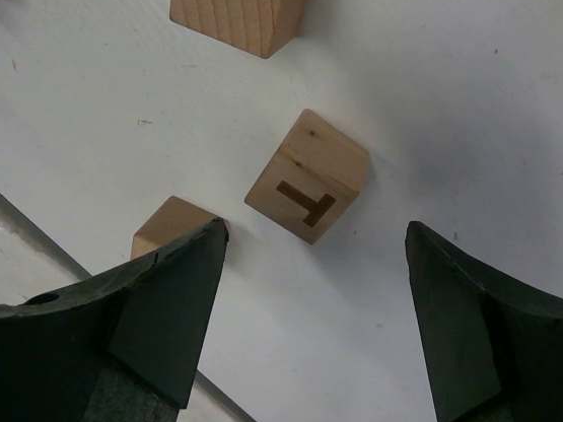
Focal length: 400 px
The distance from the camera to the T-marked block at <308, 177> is 5.0 inches.
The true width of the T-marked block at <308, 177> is 1.1 inches.
